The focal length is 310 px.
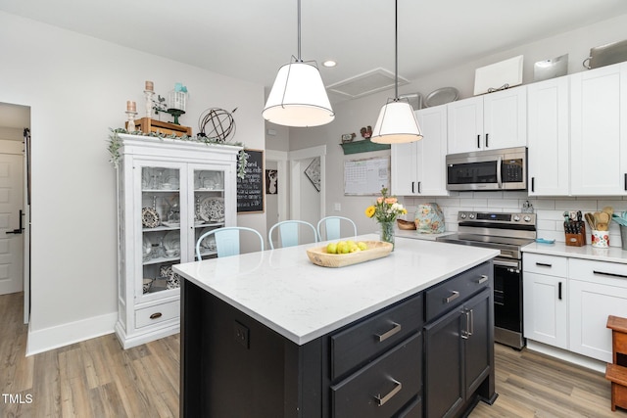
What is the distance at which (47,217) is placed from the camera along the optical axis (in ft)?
8.66

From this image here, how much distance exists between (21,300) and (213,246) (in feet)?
8.88

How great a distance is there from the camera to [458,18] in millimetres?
2512

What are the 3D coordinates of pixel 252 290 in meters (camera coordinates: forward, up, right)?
(1.28, -0.34, -0.26)

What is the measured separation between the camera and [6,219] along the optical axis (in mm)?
4047

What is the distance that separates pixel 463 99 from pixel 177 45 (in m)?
2.96

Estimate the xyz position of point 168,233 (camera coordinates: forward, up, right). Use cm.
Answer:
(298, -24, -140)

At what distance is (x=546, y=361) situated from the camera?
2422mm

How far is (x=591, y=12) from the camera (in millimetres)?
2436

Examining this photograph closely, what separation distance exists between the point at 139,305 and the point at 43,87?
80.0 inches

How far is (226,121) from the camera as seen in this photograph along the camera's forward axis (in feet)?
12.2

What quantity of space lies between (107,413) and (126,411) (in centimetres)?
11

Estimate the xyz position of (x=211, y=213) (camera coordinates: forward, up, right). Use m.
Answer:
(3.24, -0.05, -1.08)

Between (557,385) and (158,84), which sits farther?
(158,84)

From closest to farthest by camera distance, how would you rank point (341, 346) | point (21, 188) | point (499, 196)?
1. point (341, 346)
2. point (499, 196)
3. point (21, 188)

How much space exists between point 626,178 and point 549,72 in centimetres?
108

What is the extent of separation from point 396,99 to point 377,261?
1075 millimetres

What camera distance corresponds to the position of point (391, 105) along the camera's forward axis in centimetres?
201

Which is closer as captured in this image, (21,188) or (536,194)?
(536,194)

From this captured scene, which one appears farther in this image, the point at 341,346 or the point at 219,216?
the point at 219,216

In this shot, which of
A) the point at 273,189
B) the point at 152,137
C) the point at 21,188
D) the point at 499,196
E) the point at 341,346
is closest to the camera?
the point at 341,346

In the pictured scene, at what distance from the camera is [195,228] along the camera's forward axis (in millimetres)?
3125

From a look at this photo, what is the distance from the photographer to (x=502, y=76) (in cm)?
293
